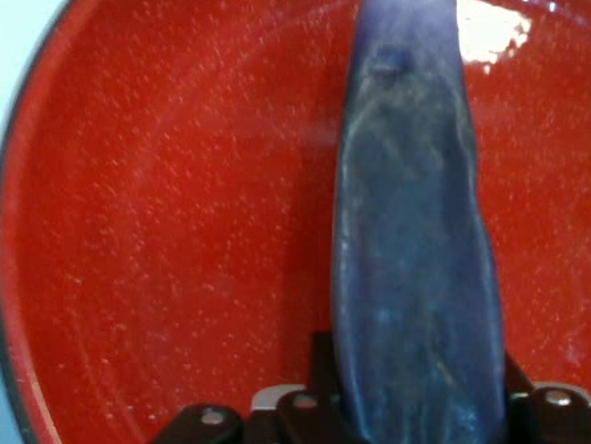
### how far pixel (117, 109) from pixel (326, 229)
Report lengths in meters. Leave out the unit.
0.069

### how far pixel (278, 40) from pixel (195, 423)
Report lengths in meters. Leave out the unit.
0.148

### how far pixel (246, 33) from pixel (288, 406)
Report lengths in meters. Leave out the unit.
0.144

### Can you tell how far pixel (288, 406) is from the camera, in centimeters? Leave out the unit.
13.4

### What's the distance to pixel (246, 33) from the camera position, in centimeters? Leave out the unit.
24.6

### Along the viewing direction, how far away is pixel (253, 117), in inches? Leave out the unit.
9.5

